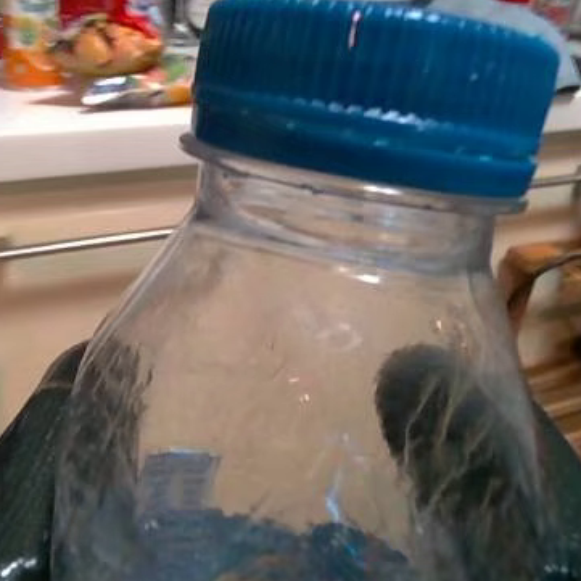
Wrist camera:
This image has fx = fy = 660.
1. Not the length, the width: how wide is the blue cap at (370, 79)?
roughly 1.5 centimetres
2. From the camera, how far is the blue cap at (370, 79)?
roughly 5.9 centimetres
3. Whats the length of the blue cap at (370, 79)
roughly 3.5 centimetres
